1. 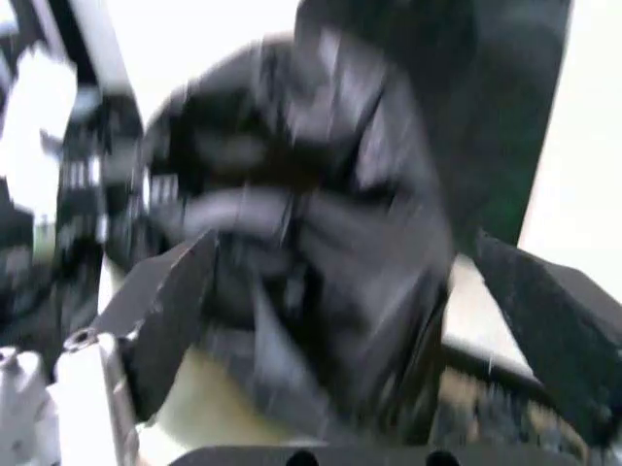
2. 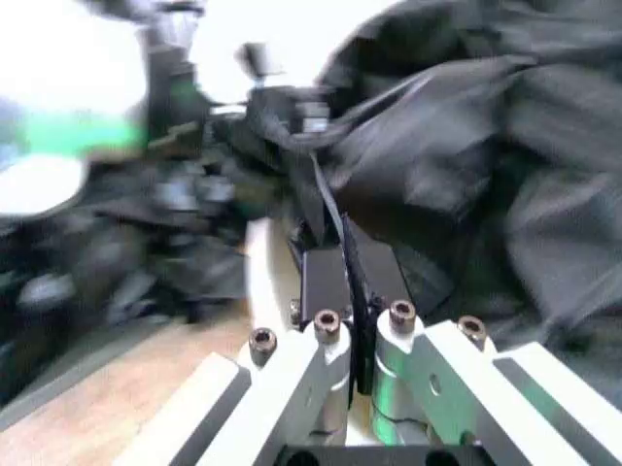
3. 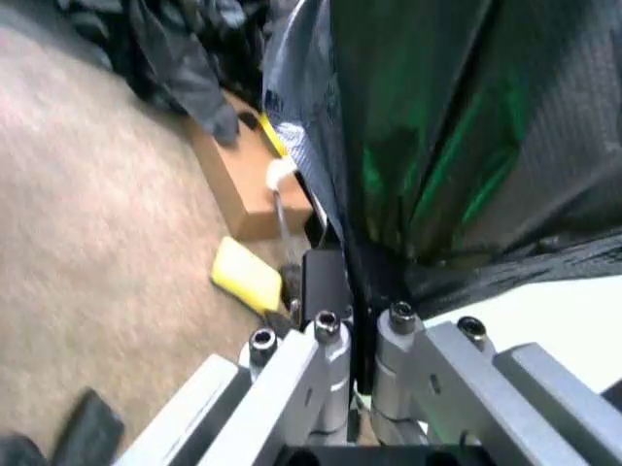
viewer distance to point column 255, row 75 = 72.2 centimeters
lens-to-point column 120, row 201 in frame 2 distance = 62.2 centimeters
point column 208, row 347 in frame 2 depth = 65.0 centimeters
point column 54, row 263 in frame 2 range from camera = 58.2 centimeters
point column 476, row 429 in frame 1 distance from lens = 48.2 centimeters
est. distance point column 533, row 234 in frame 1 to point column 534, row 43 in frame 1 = 17.9 centimeters
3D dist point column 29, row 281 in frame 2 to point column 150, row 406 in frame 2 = 27.9 centimeters
